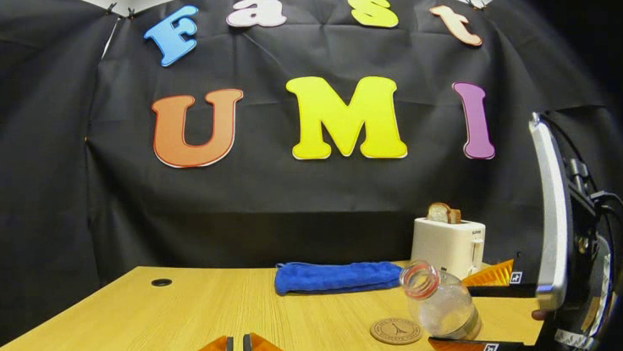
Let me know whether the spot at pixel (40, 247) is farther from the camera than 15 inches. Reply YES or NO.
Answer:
YES
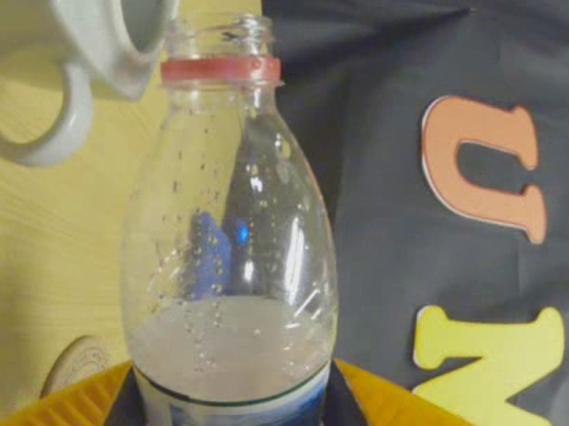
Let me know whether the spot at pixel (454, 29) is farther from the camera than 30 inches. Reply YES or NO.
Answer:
YES
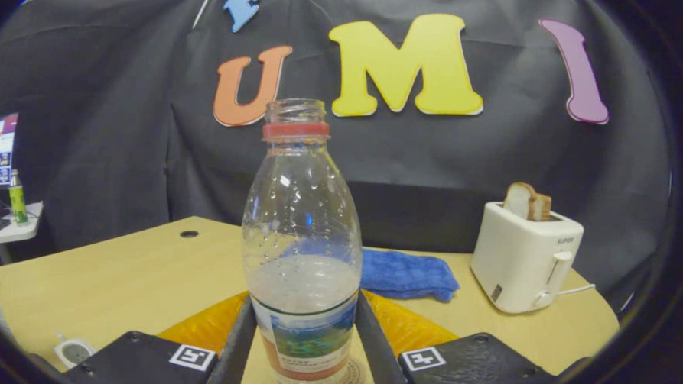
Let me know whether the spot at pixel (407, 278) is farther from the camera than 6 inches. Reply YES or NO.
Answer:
YES
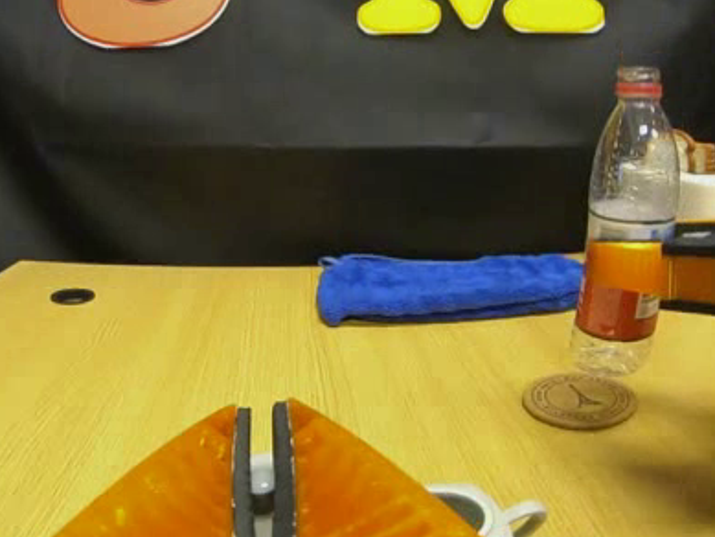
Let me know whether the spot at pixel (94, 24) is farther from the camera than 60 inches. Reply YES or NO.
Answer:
NO
